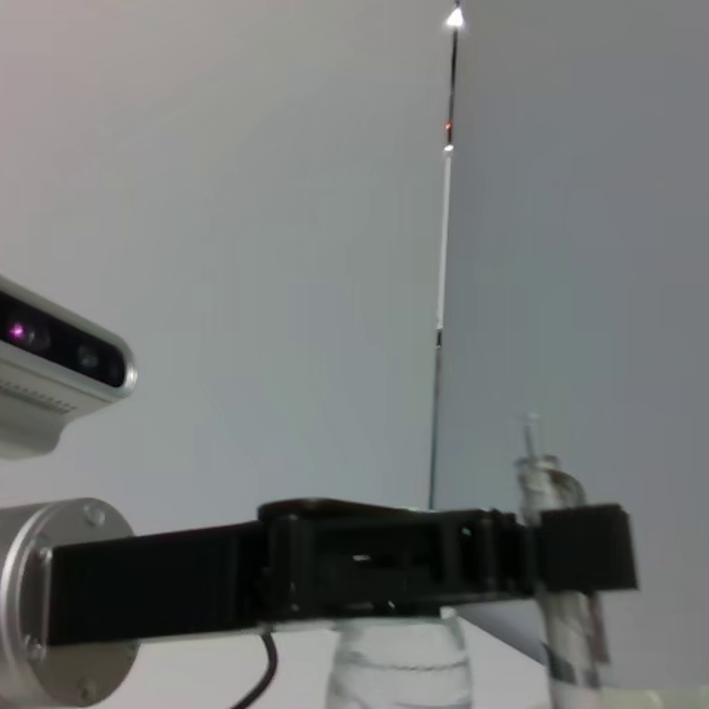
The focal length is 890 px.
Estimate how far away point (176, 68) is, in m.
0.70
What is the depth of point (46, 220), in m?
0.68
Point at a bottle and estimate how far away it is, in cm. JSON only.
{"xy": [398, 672], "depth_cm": 34.0}
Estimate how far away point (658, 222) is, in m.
0.58
